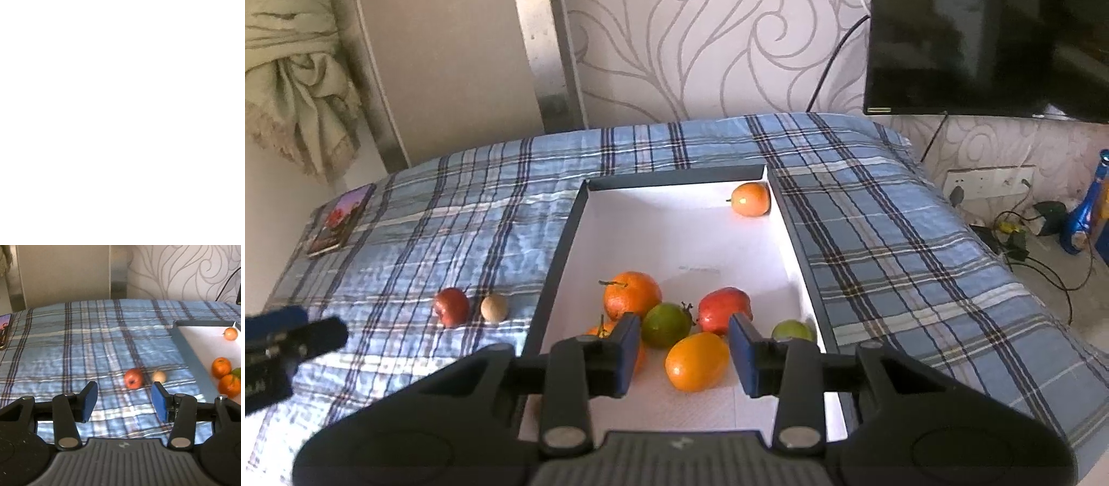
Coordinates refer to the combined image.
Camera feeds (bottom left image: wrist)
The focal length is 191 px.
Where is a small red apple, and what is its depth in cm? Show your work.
Position in the image: (134, 378)
Edge pixels: (132, 368), (135, 389)
Size in pixels = √((135 - 132)² + (389 - 368)²) = 21 px
Actual size ≈ 3.2 cm
Distance from the camera = focal length · actual size / size in pixels = 191 · 3.2 / 21 = 29.1 cm
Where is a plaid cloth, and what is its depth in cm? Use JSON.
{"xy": [74, 347], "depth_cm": 36.7}
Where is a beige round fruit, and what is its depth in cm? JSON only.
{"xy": [159, 375], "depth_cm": 29.0}
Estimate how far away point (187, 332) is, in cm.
39.9
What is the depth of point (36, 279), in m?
0.52
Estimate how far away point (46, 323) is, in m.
0.43
